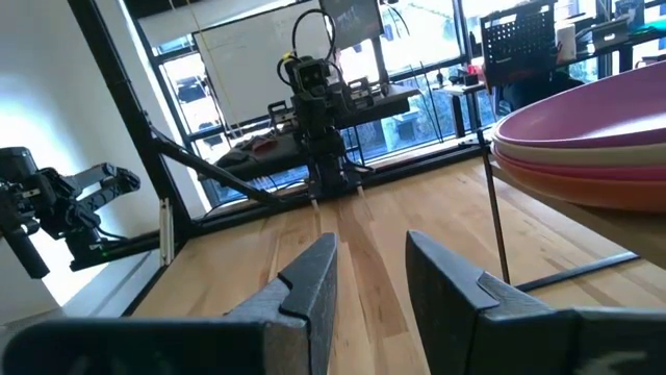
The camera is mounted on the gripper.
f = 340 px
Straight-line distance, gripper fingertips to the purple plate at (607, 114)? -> 0.302 metres
